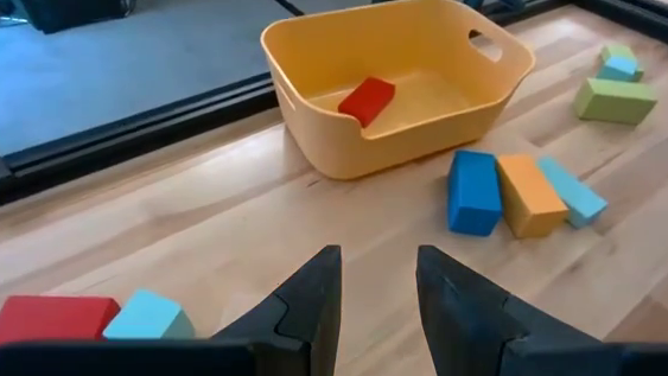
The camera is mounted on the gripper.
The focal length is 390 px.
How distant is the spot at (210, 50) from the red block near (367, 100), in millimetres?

2090 mm.

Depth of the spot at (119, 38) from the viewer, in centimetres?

227.1 cm.

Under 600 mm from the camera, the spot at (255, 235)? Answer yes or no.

Yes.

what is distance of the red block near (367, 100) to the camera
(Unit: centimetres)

36.8 cm.

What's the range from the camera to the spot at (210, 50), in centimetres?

220.4 cm.

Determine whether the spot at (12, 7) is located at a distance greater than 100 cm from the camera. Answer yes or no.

Yes.

